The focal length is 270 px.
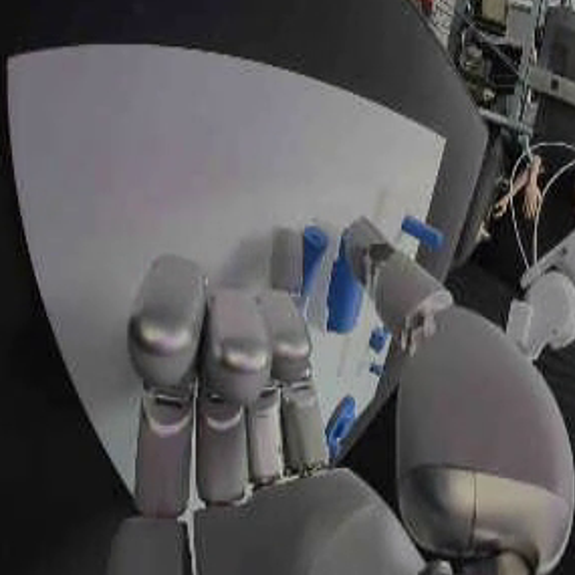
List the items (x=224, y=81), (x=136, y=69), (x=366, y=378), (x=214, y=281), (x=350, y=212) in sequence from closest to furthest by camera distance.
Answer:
(x=136, y=69) < (x=224, y=81) < (x=214, y=281) < (x=350, y=212) < (x=366, y=378)

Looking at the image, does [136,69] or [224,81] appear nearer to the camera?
[136,69]

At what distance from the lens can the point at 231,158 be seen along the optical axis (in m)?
0.118

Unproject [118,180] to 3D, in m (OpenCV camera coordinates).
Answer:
(-0.062, -0.031, 0.087)

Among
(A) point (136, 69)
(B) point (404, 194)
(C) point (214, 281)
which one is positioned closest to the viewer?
(A) point (136, 69)

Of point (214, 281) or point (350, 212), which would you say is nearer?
point (214, 281)

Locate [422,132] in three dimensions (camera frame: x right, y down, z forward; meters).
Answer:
(0.138, -0.136, 0.249)

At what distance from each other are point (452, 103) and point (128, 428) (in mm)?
431

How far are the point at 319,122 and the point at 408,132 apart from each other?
129mm

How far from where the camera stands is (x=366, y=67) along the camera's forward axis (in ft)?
0.521

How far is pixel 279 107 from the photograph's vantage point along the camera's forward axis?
126 millimetres

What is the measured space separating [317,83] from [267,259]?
0.278 ft

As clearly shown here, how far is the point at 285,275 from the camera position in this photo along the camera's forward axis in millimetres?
174

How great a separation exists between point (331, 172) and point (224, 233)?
8.0cm

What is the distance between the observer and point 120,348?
0.108 meters

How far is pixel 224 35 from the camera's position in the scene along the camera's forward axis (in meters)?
0.094

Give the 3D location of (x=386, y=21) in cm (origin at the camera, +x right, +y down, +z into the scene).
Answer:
(6.4, -15.6, 15.3)

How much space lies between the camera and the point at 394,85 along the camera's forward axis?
0.188m

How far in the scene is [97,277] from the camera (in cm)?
9.2

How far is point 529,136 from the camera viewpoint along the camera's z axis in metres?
0.819

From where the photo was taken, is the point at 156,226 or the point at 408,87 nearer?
the point at 156,226

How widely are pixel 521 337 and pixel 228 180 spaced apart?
0.403 meters

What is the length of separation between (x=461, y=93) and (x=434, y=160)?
0.107m
